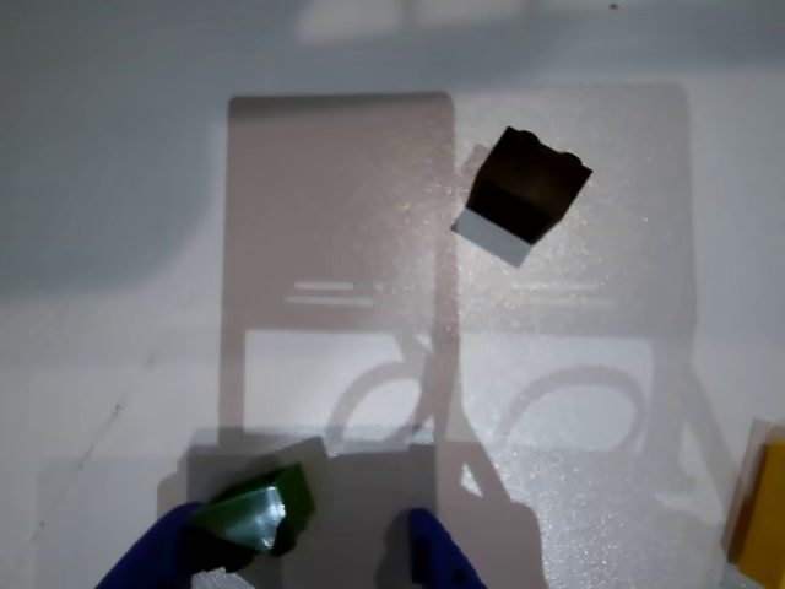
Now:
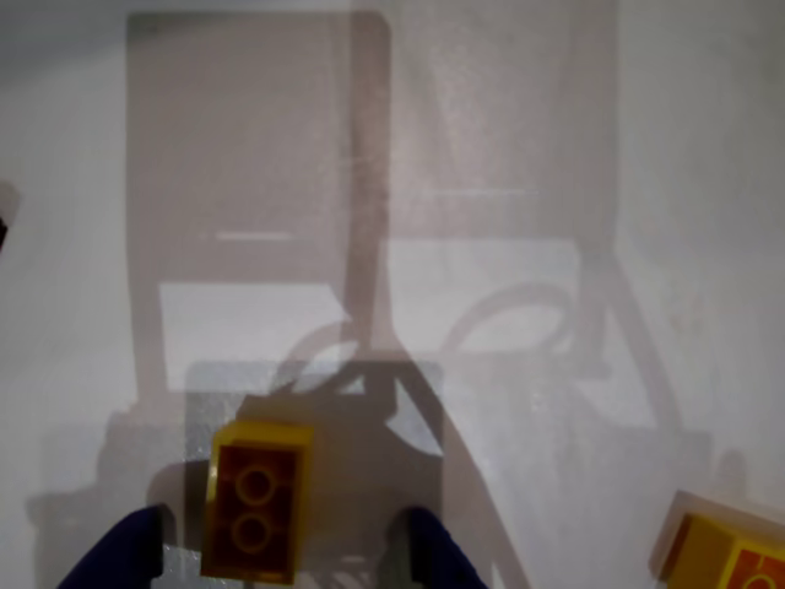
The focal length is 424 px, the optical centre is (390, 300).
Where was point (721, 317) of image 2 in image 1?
out of view
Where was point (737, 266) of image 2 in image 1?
out of view
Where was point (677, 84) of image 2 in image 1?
out of view
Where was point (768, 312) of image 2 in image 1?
out of view
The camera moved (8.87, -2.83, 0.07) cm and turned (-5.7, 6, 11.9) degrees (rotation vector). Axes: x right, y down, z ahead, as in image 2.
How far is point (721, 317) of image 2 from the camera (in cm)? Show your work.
Same point in image 1: out of view, so can't triangulate
Depth ≈ 10.5 cm
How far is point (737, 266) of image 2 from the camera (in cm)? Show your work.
Same point in image 1: out of view, so can't triangulate
Depth ≈ 10.5 cm
